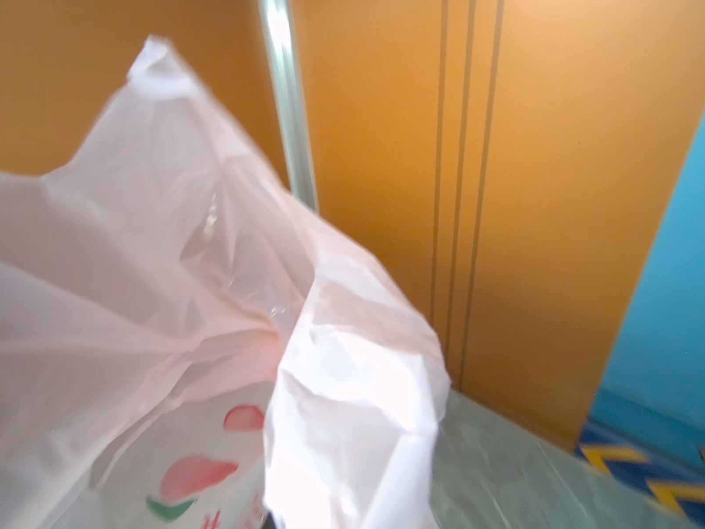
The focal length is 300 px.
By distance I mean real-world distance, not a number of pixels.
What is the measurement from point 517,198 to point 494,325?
22.9cm

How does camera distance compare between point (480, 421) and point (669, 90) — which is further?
point (480, 421)

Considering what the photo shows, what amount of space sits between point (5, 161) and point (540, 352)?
852mm

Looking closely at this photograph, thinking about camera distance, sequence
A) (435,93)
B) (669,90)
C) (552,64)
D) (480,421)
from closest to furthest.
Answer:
(669,90), (552,64), (435,93), (480,421)

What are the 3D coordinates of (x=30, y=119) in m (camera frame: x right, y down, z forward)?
(-0.439, -0.185, 0.356)

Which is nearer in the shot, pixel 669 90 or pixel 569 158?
pixel 669 90

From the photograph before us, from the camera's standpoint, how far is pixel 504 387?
628 mm

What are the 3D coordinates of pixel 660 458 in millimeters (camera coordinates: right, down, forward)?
(457, 271, 503)

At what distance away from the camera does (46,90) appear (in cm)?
36.2

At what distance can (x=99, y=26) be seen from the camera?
1.275 feet

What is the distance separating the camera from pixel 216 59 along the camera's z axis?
525mm

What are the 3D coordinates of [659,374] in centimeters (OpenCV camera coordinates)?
(41.9, 14.1, 45.9)

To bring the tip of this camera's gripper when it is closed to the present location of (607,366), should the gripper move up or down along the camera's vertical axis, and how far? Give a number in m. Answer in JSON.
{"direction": "down", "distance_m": 0.096}

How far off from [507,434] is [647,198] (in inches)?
17.22

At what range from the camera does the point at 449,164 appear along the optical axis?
1.694 feet

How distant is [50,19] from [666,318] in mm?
890

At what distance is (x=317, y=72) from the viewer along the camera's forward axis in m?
0.604

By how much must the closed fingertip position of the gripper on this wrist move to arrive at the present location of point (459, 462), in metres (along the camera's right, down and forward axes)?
(0.199, 0.285, 0.471)

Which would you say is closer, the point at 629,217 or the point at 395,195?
the point at 629,217

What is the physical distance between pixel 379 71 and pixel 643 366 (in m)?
0.583

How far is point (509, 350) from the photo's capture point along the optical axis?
1.932ft

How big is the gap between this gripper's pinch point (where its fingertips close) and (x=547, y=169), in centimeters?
47.5

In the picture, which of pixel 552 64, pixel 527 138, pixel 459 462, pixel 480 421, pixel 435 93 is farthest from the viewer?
pixel 480 421

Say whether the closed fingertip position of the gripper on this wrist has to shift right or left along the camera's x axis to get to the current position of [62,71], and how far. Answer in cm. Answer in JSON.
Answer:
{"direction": "left", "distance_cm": 39.6}

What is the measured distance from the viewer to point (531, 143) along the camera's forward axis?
1.435 ft

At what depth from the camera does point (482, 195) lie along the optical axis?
0.505 metres
